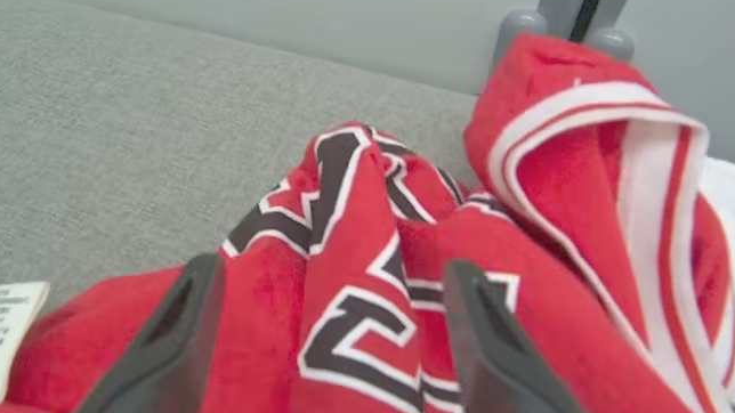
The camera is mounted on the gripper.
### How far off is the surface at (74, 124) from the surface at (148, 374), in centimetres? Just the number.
19.7

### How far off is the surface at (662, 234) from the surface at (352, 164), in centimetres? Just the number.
9.7

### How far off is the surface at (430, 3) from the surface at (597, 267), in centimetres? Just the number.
39.9

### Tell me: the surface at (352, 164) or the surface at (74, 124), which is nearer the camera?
surface at (352, 164)

